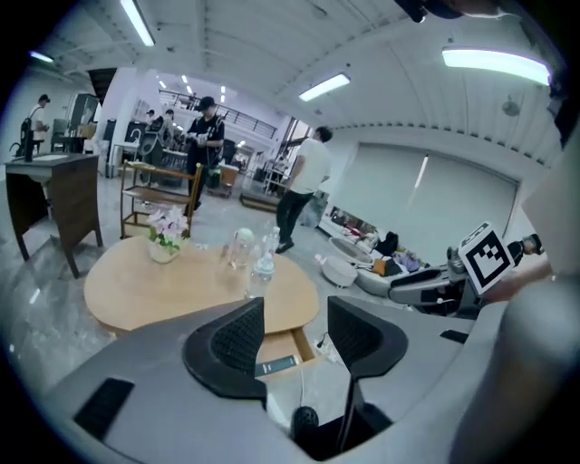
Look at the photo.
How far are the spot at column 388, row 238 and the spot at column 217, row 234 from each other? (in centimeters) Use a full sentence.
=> The distance separating the spot at column 388, row 238 and the spot at column 217, row 234 is roughly 271.8 centimeters.
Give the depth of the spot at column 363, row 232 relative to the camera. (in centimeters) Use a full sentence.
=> The depth of the spot at column 363, row 232 is 284.5 centimeters.
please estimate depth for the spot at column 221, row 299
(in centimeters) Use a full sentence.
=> The range from the camera to the spot at column 221, row 299 is 42.8 centimeters.
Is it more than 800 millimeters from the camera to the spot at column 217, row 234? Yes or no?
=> yes
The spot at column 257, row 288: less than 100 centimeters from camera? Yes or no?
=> yes
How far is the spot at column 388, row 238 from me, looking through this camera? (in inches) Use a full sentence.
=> The estimated depth of the spot at column 388, row 238 from the camera is 85.1 inches.
